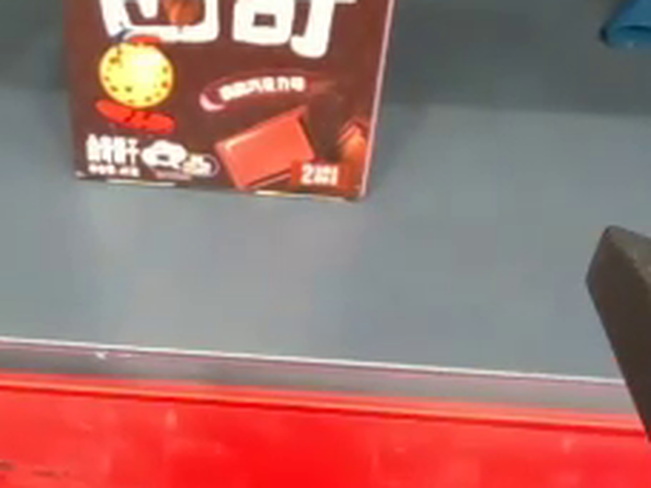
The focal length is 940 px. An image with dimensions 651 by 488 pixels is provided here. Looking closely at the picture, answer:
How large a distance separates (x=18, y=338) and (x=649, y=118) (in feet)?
0.802

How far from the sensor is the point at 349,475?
0.784 ft

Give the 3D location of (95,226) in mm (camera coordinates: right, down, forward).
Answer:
(-70, -5, 279)

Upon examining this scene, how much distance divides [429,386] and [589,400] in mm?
39

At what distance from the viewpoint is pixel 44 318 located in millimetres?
245

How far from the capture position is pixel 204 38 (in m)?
0.268

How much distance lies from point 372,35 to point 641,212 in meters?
0.107

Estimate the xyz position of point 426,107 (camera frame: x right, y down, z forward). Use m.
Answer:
(0.035, -0.050, 0.359)

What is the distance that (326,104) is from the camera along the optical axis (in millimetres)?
285

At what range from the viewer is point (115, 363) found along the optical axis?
0.788 ft

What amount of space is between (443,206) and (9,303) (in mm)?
138

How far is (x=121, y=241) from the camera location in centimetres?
27.6

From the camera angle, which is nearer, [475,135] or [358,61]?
[358,61]

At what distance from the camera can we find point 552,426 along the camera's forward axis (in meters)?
0.237

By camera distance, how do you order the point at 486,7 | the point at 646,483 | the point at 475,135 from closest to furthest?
the point at 646,483 → the point at 475,135 → the point at 486,7

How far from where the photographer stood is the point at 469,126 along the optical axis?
0.351 meters

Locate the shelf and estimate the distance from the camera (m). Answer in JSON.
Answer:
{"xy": [409, 455], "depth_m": 0.238}

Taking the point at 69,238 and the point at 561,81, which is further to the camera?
the point at 561,81
